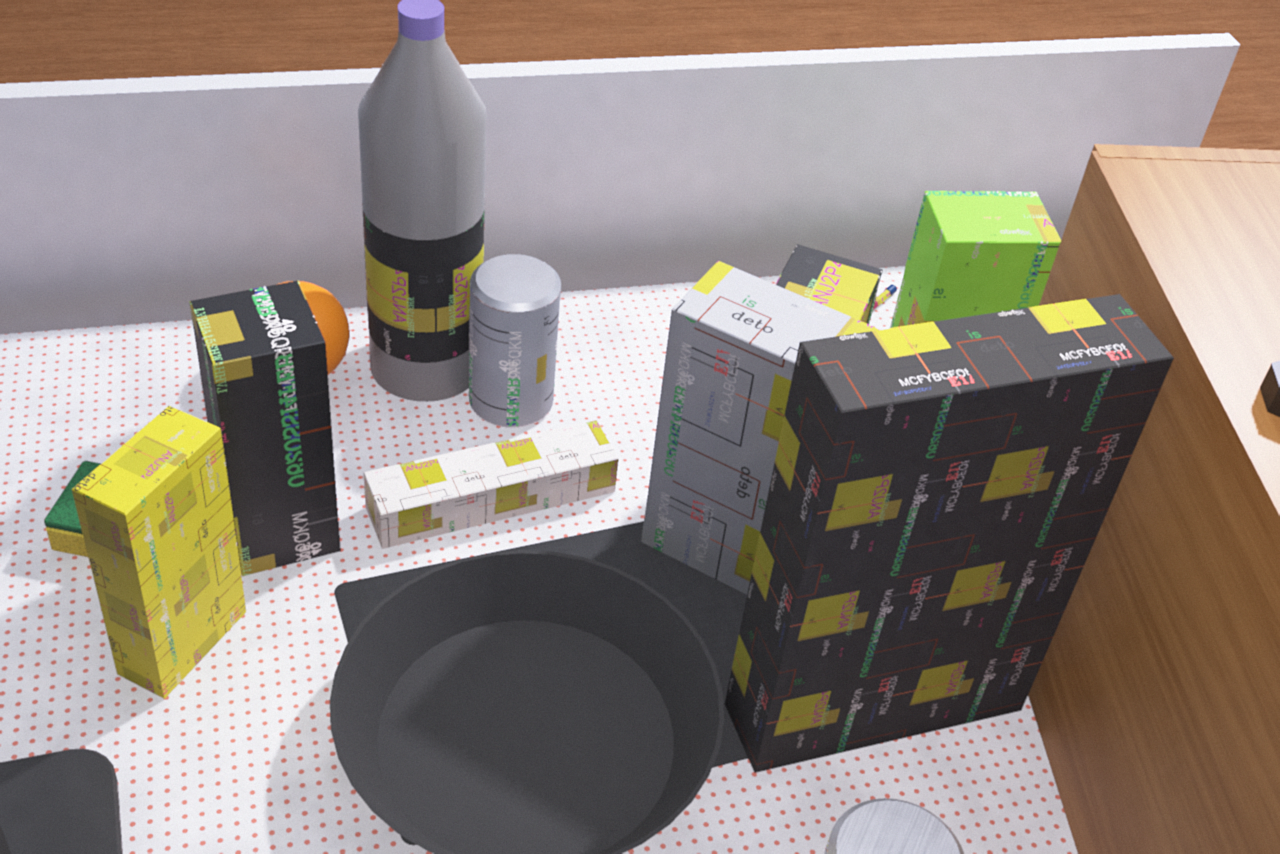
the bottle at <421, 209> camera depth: 105 cm.
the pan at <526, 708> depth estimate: 97 cm.
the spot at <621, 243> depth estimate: 134 cm.
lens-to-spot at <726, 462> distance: 99 cm.
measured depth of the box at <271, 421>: 95 cm.
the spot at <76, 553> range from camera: 103 cm.
